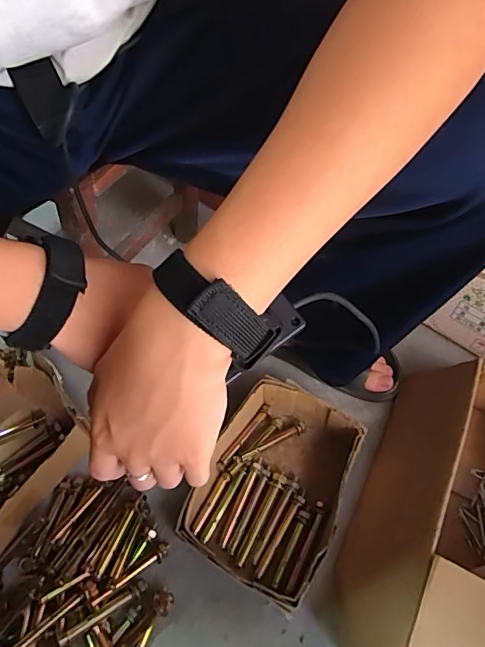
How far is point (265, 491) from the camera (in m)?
0.51
